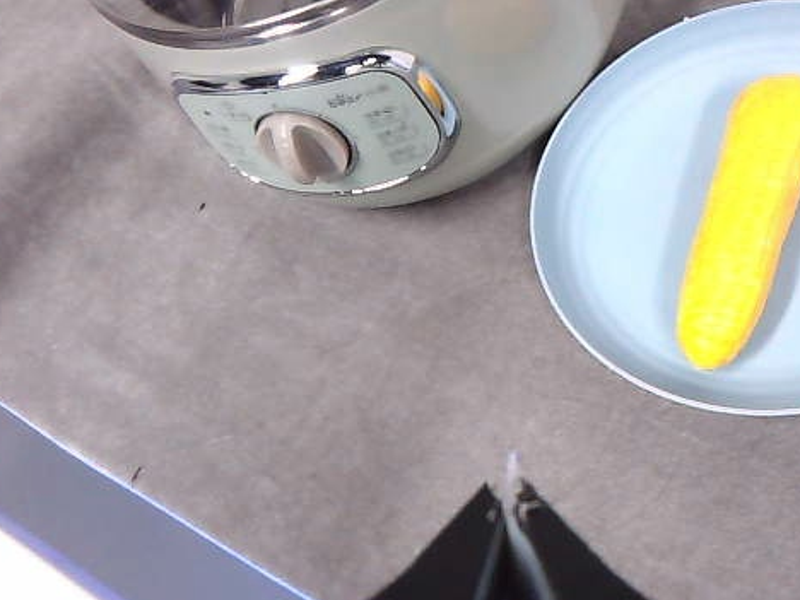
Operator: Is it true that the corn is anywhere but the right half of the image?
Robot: no
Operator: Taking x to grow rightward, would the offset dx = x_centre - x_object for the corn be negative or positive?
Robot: negative
